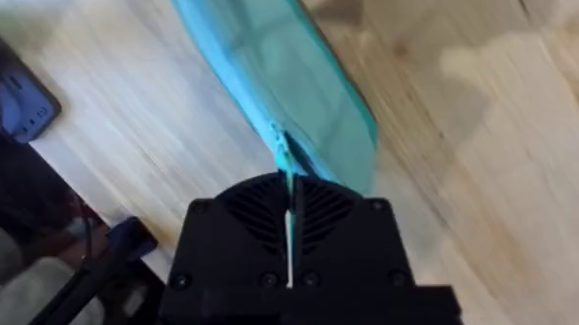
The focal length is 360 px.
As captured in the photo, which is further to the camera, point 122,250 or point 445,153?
point 122,250

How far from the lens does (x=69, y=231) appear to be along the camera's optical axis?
1.51 meters

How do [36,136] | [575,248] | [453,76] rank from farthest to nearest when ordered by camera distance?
1. [36,136]
2. [575,248]
3. [453,76]

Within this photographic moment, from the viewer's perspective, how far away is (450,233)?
0.34 m

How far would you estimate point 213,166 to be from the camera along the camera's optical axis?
359 mm

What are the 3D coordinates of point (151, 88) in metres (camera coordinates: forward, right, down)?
(0.338, -0.131, -0.071)

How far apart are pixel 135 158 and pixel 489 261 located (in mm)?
368

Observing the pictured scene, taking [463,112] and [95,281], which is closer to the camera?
[463,112]

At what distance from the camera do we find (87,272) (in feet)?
1.15

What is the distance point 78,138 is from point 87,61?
0.09 meters

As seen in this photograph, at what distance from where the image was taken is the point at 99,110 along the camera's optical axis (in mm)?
358

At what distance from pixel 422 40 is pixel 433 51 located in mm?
12

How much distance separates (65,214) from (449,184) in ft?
5.75

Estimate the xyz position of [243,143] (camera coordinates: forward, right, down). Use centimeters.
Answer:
(34.3, -4.5, -1.8)

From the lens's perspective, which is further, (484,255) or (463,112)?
(484,255)

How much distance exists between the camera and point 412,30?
0.28m

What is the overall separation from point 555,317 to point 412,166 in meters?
0.22

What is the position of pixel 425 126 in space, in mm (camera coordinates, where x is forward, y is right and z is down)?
(304, 115, -30)

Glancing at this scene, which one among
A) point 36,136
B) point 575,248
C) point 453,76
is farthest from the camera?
point 36,136

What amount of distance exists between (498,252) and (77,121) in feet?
1.44

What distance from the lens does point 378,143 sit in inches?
12.46

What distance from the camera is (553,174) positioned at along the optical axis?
29.9 cm

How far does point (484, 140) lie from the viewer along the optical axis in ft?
0.98
